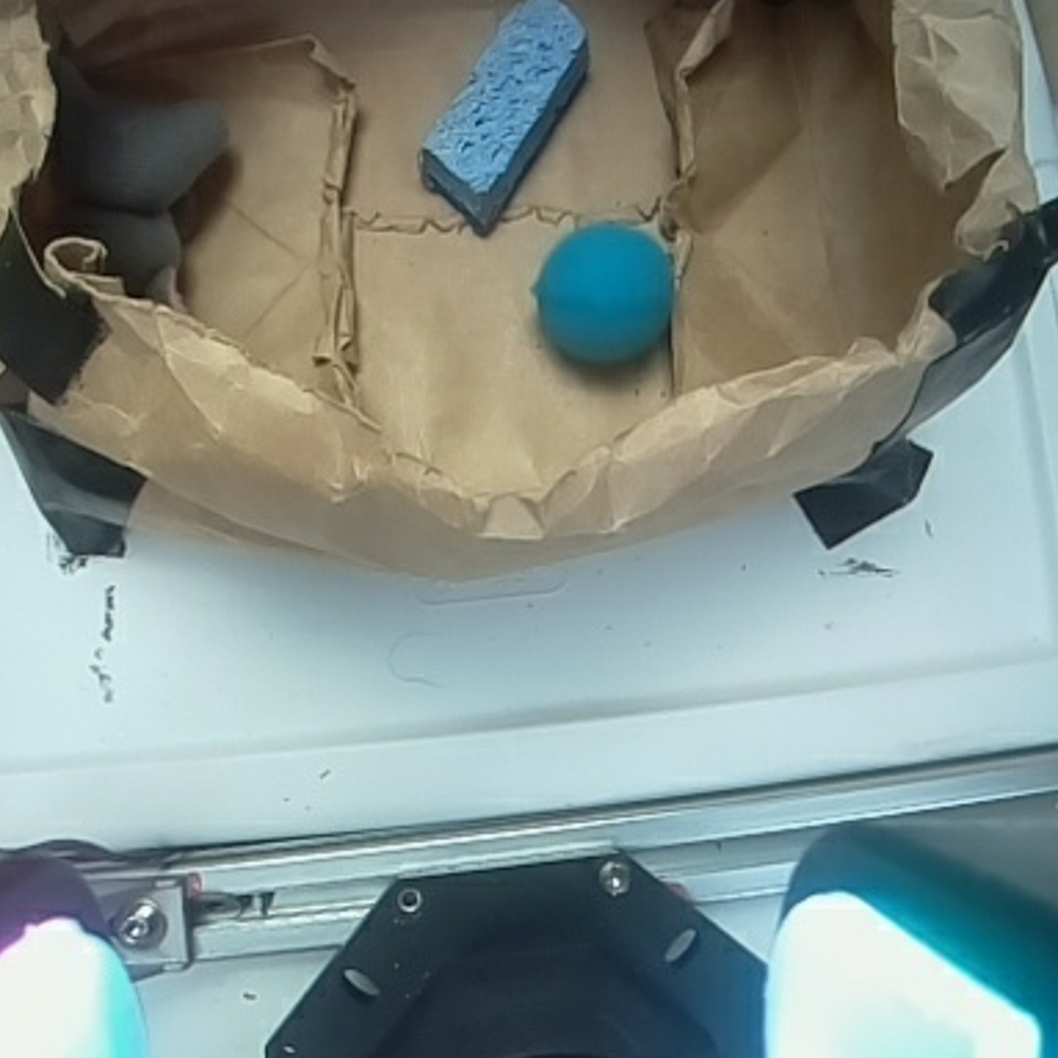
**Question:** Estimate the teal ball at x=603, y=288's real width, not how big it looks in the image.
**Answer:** 4.1 centimeters

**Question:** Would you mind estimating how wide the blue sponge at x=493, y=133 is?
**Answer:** 3.0 centimeters

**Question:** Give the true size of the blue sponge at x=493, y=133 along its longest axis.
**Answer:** 6.9 centimeters

